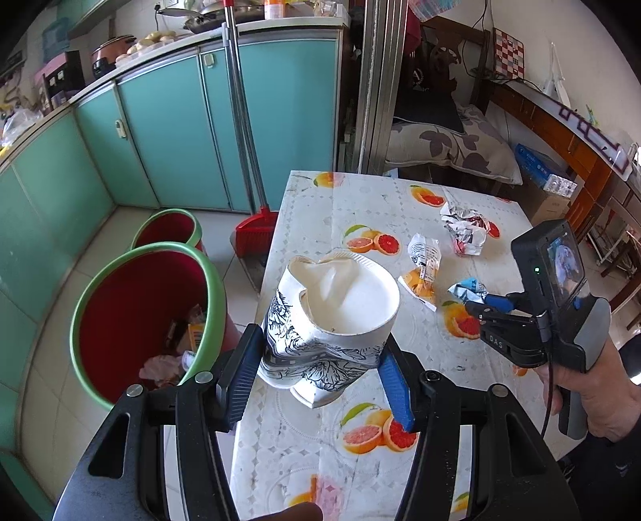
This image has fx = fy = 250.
### Camera distance of point (x=312, y=354), in millimeters?
about 94 millimetres

### What's the camera's distance to point (x=448, y=330), in millimeters?
about 262 millimetres

### Need depth of point (x=432, y=202) from the camera. (Unit: millimeters)
about 408 millimetres

### Which is the more faraway one, point (x=444, y=286) or point (x=482, y=320)?
point (x=444, y=286)

### Report the depth value at point (x=196, y=253). (Unit: millimeters)
about 282 millimetres

